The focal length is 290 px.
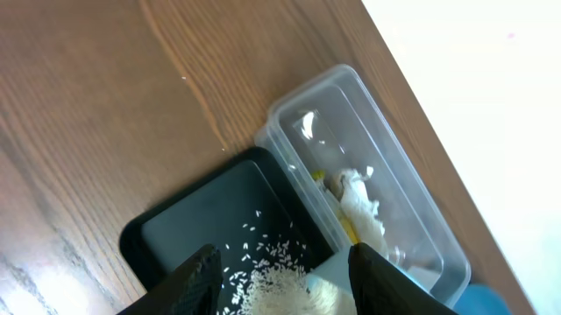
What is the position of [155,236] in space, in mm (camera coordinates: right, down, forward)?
(-142, 88, 317)

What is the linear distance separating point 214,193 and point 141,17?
237mm

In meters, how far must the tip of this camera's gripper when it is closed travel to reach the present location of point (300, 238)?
0.299

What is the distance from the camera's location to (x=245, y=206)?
1.187 feet

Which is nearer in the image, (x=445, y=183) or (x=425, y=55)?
(x=425, y=55)

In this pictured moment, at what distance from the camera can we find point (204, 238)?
337 millimetres

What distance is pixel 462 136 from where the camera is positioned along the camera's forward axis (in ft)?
1.591

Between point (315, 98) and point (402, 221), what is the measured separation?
22.0 cm

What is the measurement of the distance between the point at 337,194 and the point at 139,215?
9.50 inches

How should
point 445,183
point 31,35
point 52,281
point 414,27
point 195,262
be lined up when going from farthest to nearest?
1. point 445,183
2. point 414,27
3. point 31,35
4. point 52,281
5. point 195,262

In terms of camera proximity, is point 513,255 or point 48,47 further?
point 513,255

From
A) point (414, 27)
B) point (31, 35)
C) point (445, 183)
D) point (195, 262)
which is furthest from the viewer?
point (445, 183)

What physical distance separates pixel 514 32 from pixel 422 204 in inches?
9.86

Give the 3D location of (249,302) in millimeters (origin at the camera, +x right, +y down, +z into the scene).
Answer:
(-41, 175, 344)

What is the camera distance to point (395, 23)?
0.475 metres

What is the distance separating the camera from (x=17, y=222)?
27.5 cm

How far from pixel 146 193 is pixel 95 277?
0.098 metres

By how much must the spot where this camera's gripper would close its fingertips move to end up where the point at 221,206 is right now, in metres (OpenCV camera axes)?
(-0.074, 0.026, 0.255)

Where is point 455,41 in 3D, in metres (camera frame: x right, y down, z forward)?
(0.257, -0.174, 0.419)

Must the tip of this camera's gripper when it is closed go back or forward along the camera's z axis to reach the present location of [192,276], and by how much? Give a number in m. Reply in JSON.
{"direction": "back", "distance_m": 0.023}

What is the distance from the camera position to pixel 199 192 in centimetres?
34.2

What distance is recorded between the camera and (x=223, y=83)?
1.239 feet

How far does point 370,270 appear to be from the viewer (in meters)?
0.074

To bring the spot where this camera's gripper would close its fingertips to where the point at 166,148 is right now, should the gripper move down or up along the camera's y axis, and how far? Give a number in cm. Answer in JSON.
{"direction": "up", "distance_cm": 4.5}

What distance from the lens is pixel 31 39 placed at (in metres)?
0.302

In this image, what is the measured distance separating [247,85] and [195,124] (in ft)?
0.301

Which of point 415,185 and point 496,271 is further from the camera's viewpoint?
point 496,271
